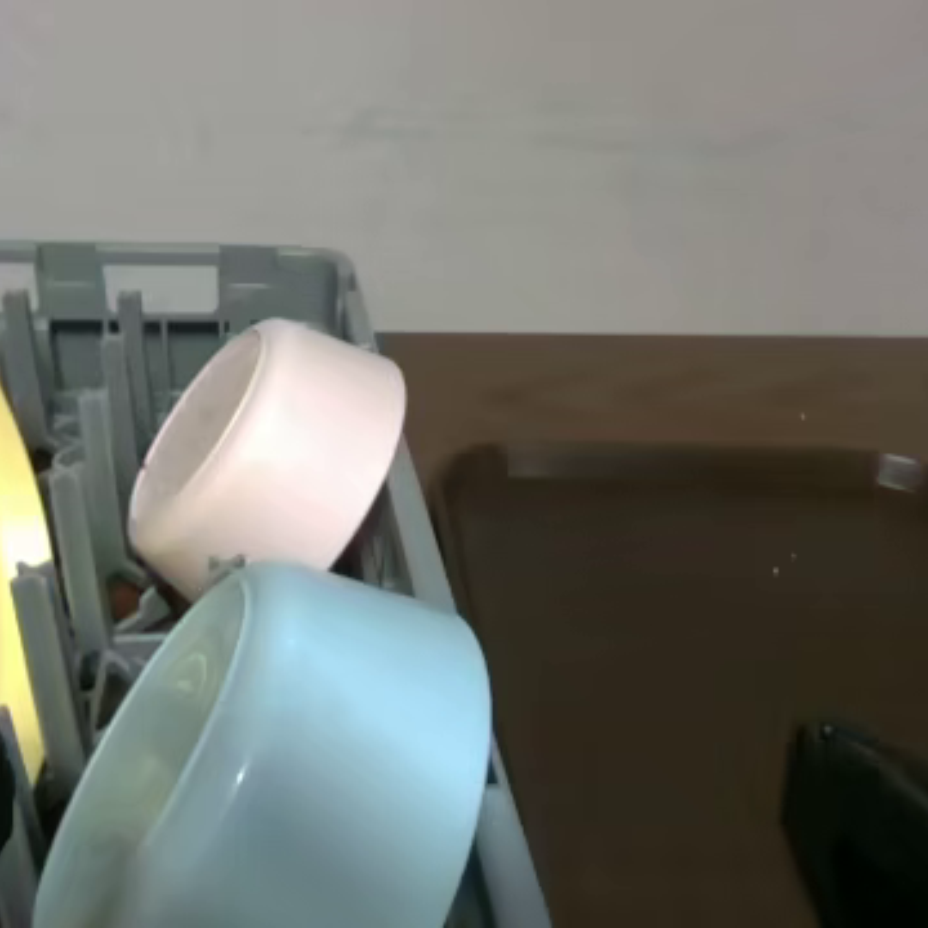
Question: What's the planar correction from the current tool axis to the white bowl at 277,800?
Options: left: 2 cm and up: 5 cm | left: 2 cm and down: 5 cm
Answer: left: 2 cm and down: 5 cm

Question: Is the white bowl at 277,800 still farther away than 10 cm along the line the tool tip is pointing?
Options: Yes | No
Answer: No

